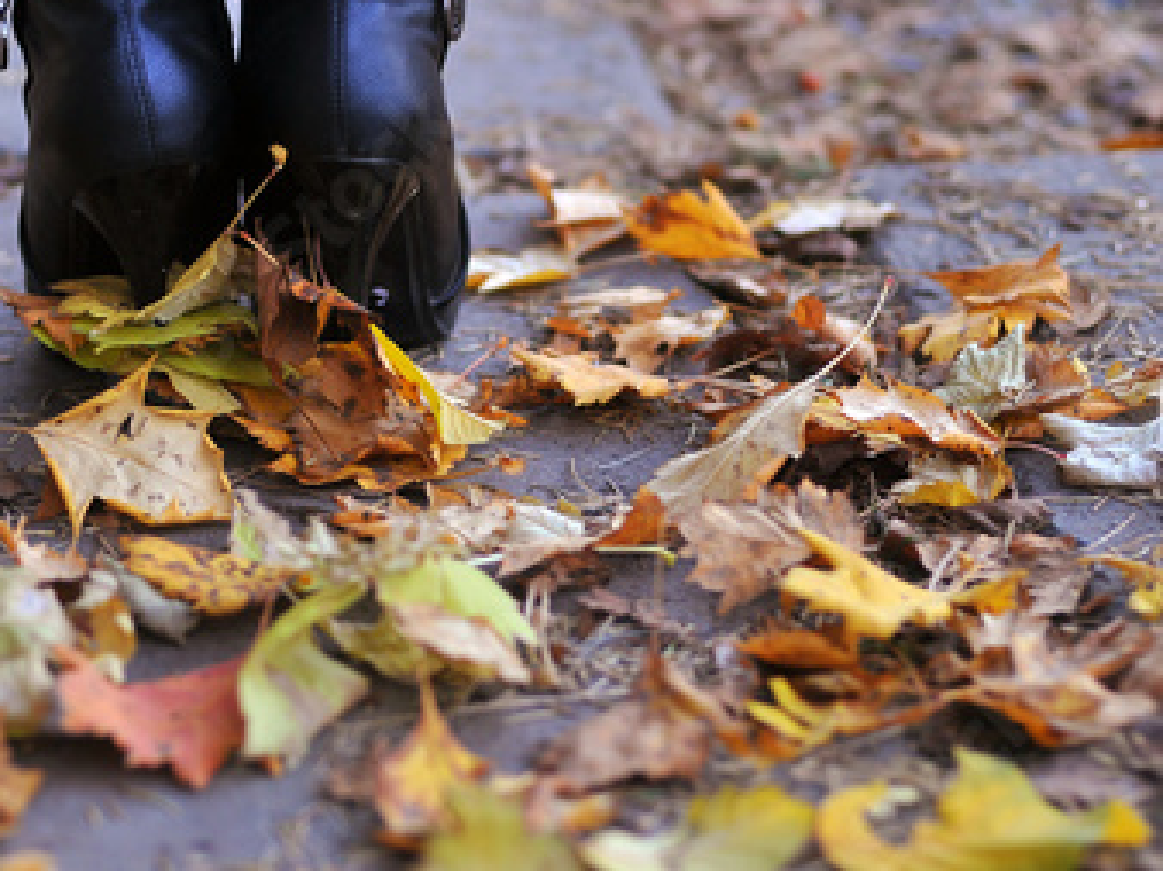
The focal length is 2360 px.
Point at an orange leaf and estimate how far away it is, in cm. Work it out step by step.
Pixel: (159, 717)
Edge pixels: (60, 693), (242, 735)
Apparent span = √((242 - 60)² + (735 - 693)²) = 187 px
Actual span ≈ 6.1 cm
Depth = focal length · actual span / apparent span = 2360 · 6.1 / 187 = 77.0 cm
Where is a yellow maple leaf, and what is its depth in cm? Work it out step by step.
Pixel: (135, 459)
Edge pixels: (36, 428), (228, 487)
Apparent span = √((228 - 36)² + (487 - 428)²) = 201 px
Actual span ≈ 7.7 cm
Depth = focal length · actual span / apparent span = 2360 · 7.7 / 201 = 90.4 cm
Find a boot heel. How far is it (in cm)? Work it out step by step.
Pixel: (352, 222)
Edge pixels: (328, 160), (383, 308)
Apparent span = √((383 - 328)² + (308 - 160)²) = 158 px
Actual span ≈ 6.3 cm
Depth = focal length · actual span / apparent span = 2360 · 6.3 / 158 = 94.1 cm
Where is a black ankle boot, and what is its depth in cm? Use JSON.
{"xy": [356, 87], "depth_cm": 91.2}
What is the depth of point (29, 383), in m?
0.991
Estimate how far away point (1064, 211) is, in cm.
114.0
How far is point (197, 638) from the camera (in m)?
0.827
